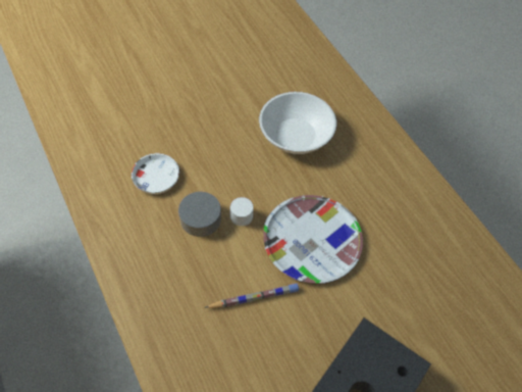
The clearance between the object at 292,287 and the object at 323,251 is 0.5 cm.
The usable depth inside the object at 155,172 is 1.0 cm.
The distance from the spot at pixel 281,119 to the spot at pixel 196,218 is 23.8 cm.
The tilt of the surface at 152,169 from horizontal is 0 degrees.
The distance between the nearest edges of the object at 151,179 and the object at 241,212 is 9.6 cm.
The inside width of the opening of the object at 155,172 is 6.8 cm.
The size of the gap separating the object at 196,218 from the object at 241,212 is 1.4 cm.
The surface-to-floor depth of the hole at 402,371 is 2.3 cm.
